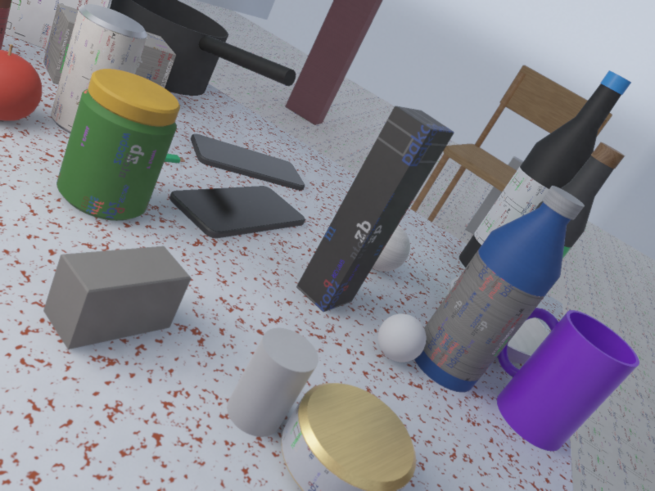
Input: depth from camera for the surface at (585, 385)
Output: The surface at (585, 385) appears at a camera distance of 18.7 inches.
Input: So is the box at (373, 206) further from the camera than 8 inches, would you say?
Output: Yes
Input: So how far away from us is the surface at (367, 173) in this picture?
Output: Relative to the camera, the surface at (367, 173) sits at a depth of 19.1 inches.
